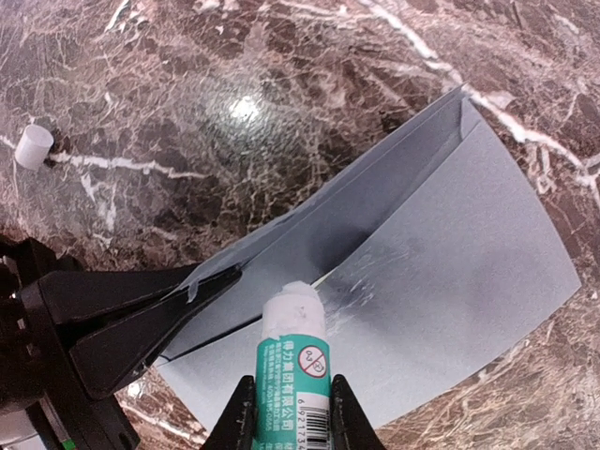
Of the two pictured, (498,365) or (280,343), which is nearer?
(280,343)

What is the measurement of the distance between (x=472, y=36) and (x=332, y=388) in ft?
0.51

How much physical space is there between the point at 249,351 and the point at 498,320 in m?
0.12

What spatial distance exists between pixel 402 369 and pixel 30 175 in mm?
281

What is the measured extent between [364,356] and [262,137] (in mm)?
112

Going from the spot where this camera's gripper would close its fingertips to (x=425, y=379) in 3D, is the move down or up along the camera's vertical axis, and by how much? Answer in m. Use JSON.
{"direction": "down", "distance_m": 0.022}

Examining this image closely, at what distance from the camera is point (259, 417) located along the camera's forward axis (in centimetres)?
7.6

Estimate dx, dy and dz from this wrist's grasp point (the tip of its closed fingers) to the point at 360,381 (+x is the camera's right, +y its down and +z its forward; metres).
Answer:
(0.033, 0.023, 0.048)

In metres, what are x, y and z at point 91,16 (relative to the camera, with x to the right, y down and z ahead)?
(-0.142, -0.149, 0.164)

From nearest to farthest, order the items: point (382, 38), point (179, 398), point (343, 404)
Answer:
point (343, 404) < point (382, 38) < point (179, 398)

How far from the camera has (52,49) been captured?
6.92 inches

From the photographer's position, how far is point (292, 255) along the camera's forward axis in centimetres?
14.1

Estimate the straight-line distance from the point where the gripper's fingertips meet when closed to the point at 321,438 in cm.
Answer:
2.5

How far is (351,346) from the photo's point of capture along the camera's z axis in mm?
140

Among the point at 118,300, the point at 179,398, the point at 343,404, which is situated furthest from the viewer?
the point at 179,398

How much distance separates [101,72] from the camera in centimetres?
16.4

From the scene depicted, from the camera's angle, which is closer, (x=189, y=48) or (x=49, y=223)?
(x=189, y=48)

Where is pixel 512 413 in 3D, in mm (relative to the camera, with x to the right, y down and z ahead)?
(119, 101, 124)

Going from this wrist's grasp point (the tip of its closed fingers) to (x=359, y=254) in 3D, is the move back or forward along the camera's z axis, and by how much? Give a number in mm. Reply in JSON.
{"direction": "forward", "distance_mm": 41}

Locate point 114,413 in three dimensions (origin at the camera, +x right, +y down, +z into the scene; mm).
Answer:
(-66, 70, 93)

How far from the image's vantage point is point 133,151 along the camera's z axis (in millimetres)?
161

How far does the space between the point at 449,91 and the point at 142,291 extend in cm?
14.8

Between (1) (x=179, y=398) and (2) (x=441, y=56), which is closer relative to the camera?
(2) (x=441, y=56)

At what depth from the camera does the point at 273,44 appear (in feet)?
0.45

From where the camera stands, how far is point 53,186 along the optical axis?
0.18 meters

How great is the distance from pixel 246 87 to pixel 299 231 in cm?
7.2

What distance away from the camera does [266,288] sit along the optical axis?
5.74 inches
